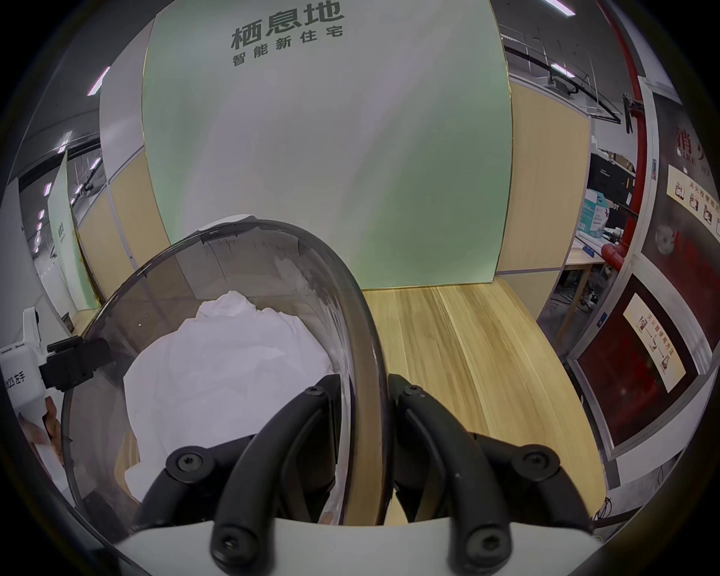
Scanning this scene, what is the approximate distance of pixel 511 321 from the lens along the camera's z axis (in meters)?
0.497

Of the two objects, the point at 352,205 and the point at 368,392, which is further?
the point at 352,205

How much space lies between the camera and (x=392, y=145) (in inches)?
17.01

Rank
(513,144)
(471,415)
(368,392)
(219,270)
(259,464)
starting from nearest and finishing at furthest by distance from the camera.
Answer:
(259,464)
(368,392)
(219,270)
(471,415)
(513,144)

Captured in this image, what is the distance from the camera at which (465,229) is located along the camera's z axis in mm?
543

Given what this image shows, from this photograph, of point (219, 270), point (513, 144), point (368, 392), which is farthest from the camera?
point (513, 144)

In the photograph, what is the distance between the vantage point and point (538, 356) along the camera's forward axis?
39.3 centimetres

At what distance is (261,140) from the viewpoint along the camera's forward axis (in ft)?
1.375

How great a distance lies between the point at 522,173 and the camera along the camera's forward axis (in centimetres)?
44.4

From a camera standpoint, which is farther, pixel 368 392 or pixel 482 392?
pixel 482 392

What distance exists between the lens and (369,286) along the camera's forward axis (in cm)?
66.9

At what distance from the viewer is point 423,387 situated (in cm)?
39.7

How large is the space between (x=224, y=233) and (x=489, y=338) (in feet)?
1.892

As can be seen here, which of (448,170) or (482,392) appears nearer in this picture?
(482,392)

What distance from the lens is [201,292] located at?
235 mm

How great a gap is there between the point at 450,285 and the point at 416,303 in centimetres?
14.9

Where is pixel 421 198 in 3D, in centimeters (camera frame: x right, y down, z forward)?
(15.7, -23.2, 50.4)

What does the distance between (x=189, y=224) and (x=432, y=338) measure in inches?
32.34

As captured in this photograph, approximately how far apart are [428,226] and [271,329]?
19.13 inches

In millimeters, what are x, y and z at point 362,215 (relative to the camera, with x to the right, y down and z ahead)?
(5, -192, 539)

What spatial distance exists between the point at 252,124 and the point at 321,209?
307mm

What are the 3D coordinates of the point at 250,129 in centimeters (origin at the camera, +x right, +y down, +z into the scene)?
(-28.2, -40.9, 39.9)

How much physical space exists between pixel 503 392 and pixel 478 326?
0.197 m
